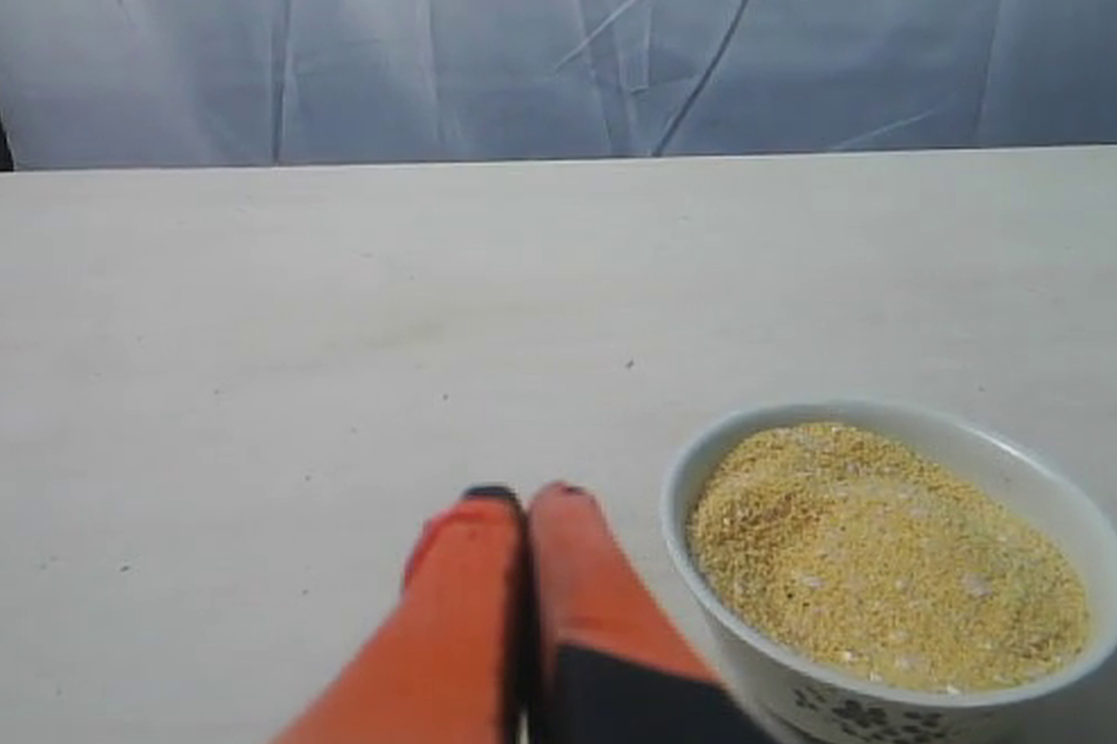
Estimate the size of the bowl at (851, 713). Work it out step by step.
Physical size ≈ 11.5 cm
Edges: (821, 403), (992, 739)
Size in the image = √((992 - 821)² + (739 - 403)²) = 377 px
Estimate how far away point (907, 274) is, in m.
0.554
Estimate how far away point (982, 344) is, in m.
0.498
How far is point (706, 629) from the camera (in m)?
0.355
